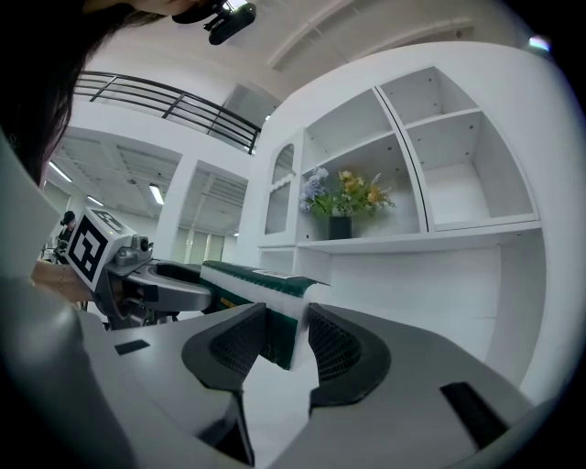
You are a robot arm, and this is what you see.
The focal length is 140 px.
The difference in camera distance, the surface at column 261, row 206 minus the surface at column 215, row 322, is 139.5 centimeters.
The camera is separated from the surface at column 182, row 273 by 17.8 centimeters.
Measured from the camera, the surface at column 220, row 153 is 170.5 centimeters away.
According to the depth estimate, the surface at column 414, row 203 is 42.5 centimeters from the camera.
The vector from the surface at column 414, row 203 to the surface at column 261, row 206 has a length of 132.2 centimeters.
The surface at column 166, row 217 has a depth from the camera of 124.7 centimeters.
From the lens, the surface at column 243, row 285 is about 11.7 centimeters away.
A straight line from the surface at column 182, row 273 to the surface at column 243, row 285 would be 14.1 centimeters long.
